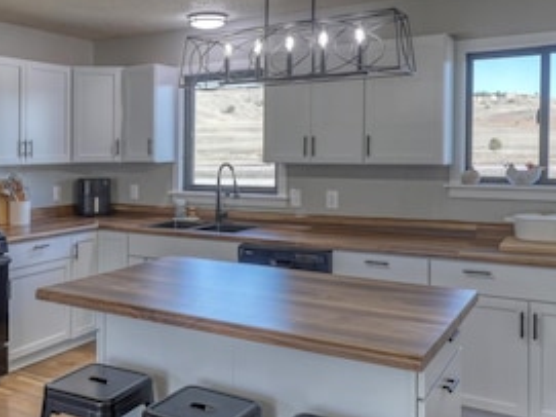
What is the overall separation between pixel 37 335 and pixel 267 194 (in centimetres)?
191

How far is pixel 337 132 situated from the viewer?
4208 millimetres

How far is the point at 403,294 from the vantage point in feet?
8.09

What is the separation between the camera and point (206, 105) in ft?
16.6

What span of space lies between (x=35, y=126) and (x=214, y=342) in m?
2.82

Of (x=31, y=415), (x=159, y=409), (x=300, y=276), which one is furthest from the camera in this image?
(x=31, y=415)

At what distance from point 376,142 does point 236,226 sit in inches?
44.1

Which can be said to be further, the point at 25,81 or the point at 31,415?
the point at 25,81

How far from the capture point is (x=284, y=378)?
2154 millimetres

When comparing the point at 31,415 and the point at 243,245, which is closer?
the point at 31,415

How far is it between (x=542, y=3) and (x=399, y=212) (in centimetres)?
147

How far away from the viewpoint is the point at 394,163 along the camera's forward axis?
4101mm

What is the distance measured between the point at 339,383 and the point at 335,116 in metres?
2.42

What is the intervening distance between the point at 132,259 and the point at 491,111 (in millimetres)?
2540

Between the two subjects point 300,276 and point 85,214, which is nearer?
point 300,276

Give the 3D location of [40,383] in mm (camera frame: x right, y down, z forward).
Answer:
(-1463, 1069, 3774)

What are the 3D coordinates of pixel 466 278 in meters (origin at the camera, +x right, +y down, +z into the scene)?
(0.94, 0.35, 3.56)

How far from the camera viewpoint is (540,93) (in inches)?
158

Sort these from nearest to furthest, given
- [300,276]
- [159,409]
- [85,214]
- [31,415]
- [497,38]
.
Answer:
1. [159,409]
2. [300,276]
3. [31,415]
4. [497,38]
5. [85,214]

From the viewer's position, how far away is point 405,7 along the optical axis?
13.9 ft

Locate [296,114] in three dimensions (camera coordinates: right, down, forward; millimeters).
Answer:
(103, -641, 4322)

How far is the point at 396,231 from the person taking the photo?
4301 millimetres

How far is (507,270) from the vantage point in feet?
11.4
